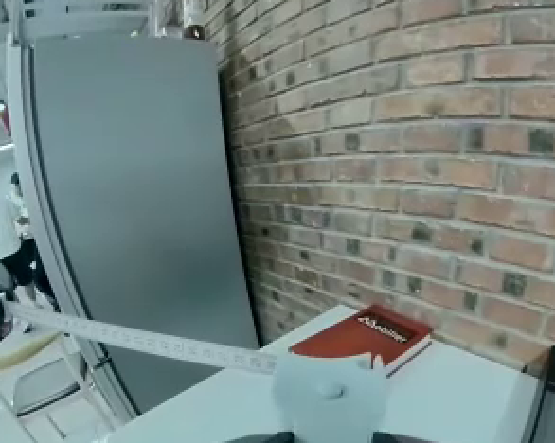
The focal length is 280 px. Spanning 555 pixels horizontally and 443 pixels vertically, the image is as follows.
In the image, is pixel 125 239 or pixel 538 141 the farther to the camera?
pixel 125 239

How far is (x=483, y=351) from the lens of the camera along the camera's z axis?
16.41 inches

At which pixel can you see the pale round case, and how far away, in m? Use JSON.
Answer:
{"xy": [330, 434], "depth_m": 0.084}

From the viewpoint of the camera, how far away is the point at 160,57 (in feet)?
2.52

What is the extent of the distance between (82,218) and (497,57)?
35.30 inches

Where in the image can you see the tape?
(139, 337)

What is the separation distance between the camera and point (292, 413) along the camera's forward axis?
94 millimetres

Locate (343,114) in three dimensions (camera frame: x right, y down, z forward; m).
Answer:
(0.135, -0.236, 0.618)

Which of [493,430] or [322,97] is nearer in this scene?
[493,430]

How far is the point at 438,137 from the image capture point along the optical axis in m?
0.46

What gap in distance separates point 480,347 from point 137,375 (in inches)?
35.98

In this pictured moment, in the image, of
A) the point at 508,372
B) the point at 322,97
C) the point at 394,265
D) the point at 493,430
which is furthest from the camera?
the point at 322,97

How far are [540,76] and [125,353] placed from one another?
1.09m

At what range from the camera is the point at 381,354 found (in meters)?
0.44

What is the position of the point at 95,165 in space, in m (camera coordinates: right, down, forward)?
(-0.449, -0.153, 0.698)

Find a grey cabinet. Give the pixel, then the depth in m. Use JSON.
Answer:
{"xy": [131, 199], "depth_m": 0.757}

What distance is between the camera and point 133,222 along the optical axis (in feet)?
2.50

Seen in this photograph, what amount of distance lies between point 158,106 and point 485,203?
2.639ft

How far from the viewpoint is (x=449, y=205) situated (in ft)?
1.50

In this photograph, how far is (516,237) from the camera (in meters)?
0.36
